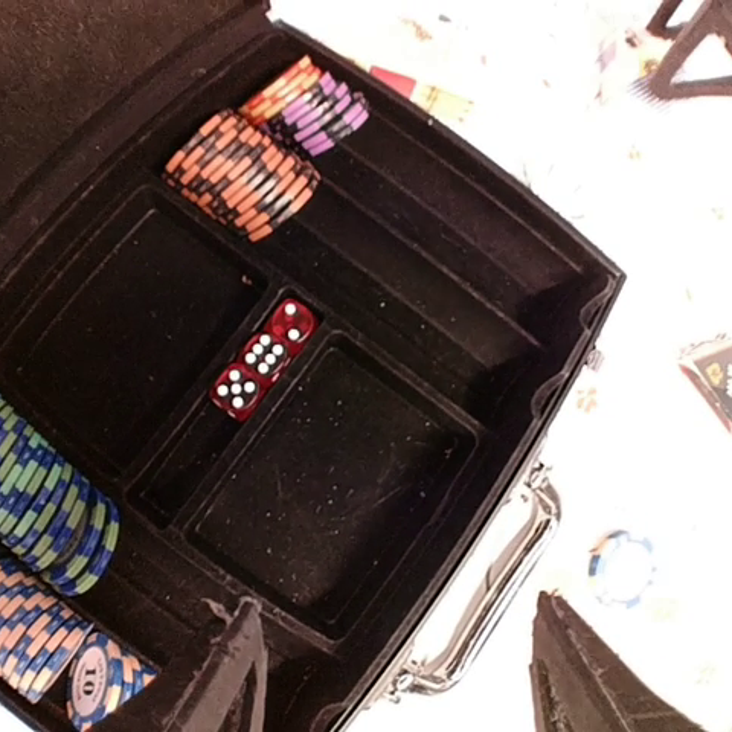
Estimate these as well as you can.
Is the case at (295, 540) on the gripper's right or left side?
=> left
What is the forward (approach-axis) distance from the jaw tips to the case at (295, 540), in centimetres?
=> about 7.7 centimetres
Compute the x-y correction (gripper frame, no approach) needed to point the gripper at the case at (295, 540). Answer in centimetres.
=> left: 3.9 centimetres, down: 5.6 centimetres
